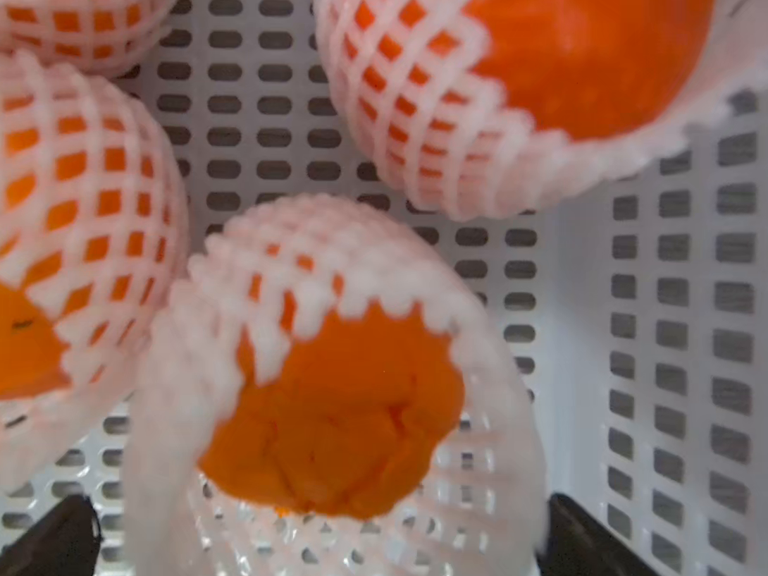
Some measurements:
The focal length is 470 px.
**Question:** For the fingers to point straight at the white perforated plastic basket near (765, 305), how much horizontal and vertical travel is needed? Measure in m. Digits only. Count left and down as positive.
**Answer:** (-0.096, -0.031)

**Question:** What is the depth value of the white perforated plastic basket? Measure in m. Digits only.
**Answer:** 0.103

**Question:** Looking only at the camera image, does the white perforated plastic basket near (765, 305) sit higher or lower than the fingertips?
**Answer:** higher

